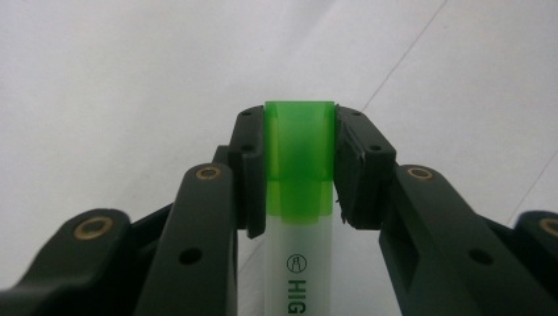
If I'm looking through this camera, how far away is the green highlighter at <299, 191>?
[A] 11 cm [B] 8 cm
[A] 11 cm
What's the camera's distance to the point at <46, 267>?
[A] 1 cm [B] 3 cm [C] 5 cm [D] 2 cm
[C] 5 cm
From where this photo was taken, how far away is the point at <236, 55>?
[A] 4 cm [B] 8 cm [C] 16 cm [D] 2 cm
[C] 16 cm
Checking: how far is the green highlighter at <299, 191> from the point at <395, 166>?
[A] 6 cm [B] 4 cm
[B] 4 cm
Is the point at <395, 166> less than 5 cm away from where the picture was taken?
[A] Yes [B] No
[B] No
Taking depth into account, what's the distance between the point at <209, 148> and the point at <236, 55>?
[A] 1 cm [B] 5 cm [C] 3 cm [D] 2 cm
[B] 5 cm
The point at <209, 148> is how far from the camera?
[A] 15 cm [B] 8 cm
[A] 15 cm
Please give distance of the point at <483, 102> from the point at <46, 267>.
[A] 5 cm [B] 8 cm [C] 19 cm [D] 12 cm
[C] 19 cm
